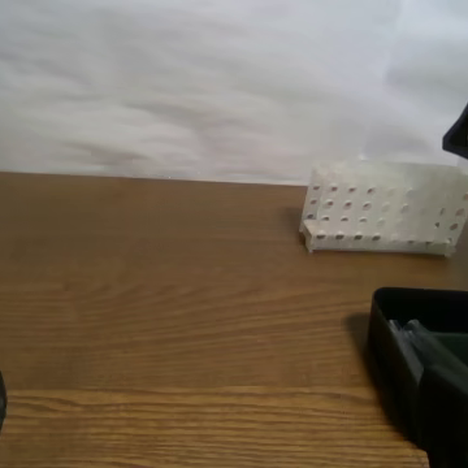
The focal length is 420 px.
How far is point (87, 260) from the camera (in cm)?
43.9
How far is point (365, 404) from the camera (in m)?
0.31
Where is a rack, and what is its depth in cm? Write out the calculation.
Position in the image: (393, 208)
Endpoints: (388, 251), (392, 162)
Size in the image = √((392 − 388)² + (251 − 162)²) = 89 px
Physical size ≈ 10.4 cm
Distance from the camera = focal length × physical size ÷ size in the image = 420 × 10.4 ÷ 89 = 49.1 cm
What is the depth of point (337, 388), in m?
0.32
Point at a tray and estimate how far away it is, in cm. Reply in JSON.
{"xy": [410, 319], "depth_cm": 37.0}
